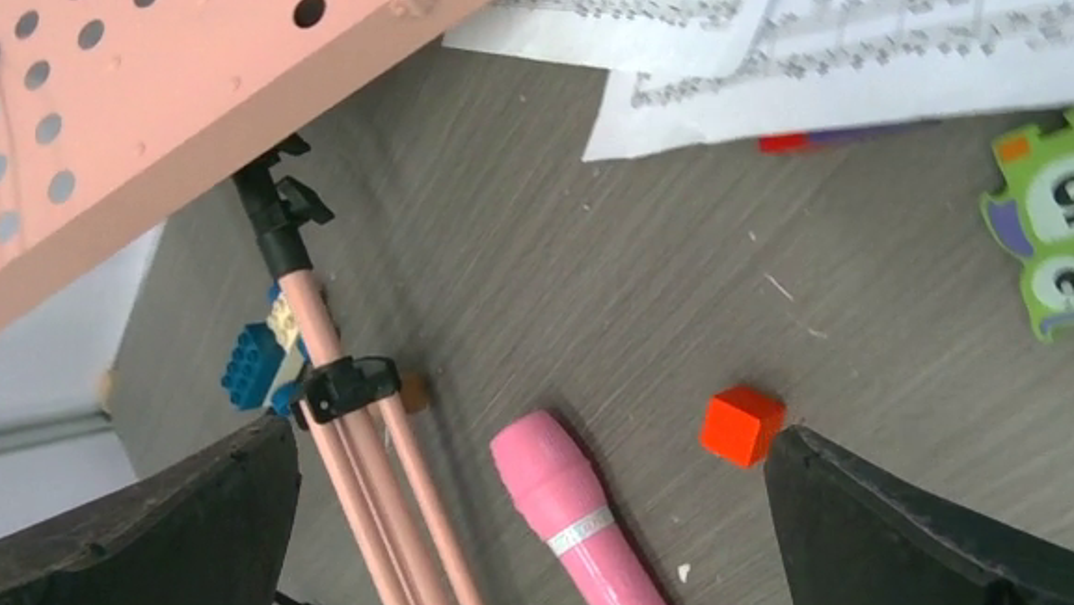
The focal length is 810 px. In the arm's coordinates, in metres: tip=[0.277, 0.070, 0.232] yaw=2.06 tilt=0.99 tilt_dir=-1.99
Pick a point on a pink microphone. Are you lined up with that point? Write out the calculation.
Pink microphone: at (548, 475)
Spot straight below the gripper: (929, 329)
Error right in the picture ≈ -0.165 m
Error up in the picture ≈ -0.083 m
Picture right, in the arm's axes = (cos(yaw), sin(yaw)) = (cos(2.06), sin(2.06)) = (-0.470, 0.883)
Picture up, in the arm's axes = (-sin(yaw), cos(yaw)) = (-0.883, -0.470)
Move = error right * picture right + error up * picture up = -0.165 * (-0.470, 0.883) + (-0.083) * (-0.883, -0.470) = (0.151, -0.107) m
New position = tip + move = (0.277, 0.070) + (0.151, -0.107) = (0.428, -0.037) m
Length of the move = sqrt(0.151^2 + (-0.107)^2) = 0.185 m
Lined up (within 0.02 m)? 0.185 >= 0.02, so no
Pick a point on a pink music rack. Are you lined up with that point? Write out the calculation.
Pink music rack: at (192, 10)
Spot straight below the gripper: (929, 329)
Error right in the picture ≈ -0.353 m
Error up in the picture ≈ 0.157 m
Picture right, in the arm's axes = (cos(yaw), sin(yaw)) = (cos(2.06), sin(2.06)) = (-0.470, 0.883)
Picture up, in the arm's axes = (-sin(yaw), cos(yaw)) = (-0.883, -0.470)
Move = error right * picture right + error up * picture up = -0.353 * (-0.470, 0.883) + 0.157 * (-0.883, -0.470) = (0.027, -0.385) m
New position = tip + move = (0.277, 0.070) + (0.027, -0.385) = (0.304, -0.315) m
Length of the move = sqrt(0.027^2 + (-0.385)^2) = 0.386 m
Lined up (within 0.02 m)? 0.386 >= 0.02, so no
